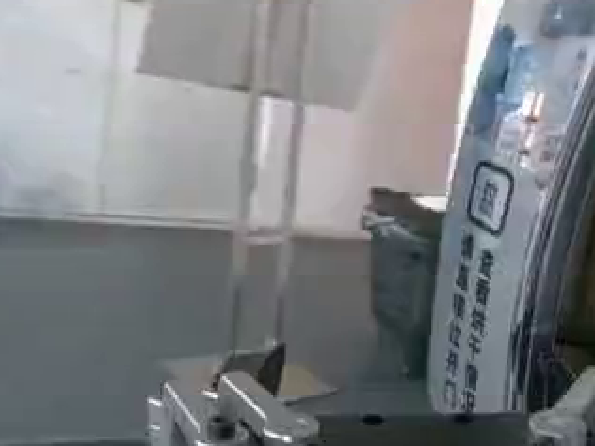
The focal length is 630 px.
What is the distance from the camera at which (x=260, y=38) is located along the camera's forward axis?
134.4 centimetres

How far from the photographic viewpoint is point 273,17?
1371 millimetres

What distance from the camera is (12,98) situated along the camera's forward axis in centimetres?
318.2

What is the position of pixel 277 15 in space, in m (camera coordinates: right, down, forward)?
(-0.040, -0.453, 1.375)

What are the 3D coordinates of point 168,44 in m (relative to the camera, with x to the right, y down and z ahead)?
(-0.258, -0.364, 1.304)

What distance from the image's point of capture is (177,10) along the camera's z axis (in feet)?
4.214

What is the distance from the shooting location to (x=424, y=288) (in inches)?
56.40

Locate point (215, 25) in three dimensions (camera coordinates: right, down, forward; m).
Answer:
(-0.167, -0.412, 1.323)

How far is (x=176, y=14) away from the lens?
4.214 feet

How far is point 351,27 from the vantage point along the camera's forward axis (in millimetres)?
1495

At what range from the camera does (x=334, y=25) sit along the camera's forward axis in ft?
4.829

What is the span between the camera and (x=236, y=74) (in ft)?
4.528
